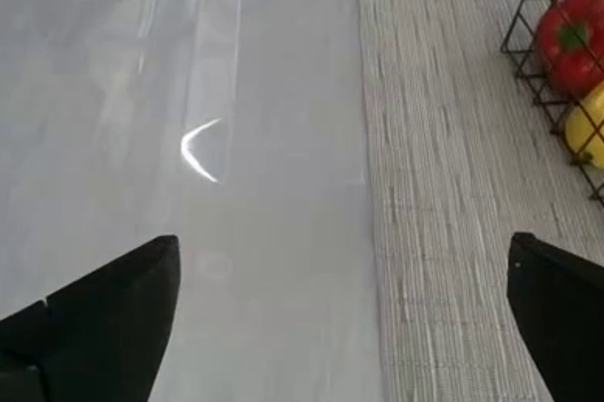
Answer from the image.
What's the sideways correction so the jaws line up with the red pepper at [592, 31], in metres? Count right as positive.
0.172
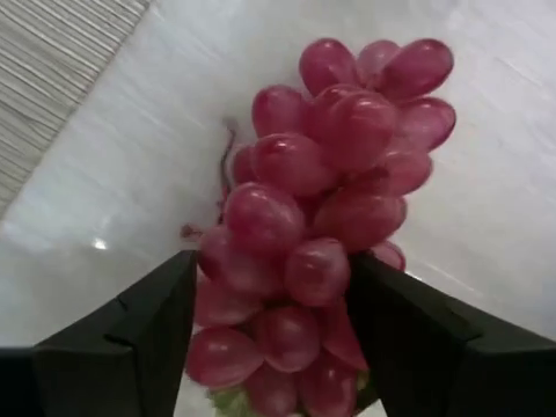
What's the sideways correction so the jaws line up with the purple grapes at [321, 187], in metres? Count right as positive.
0.011
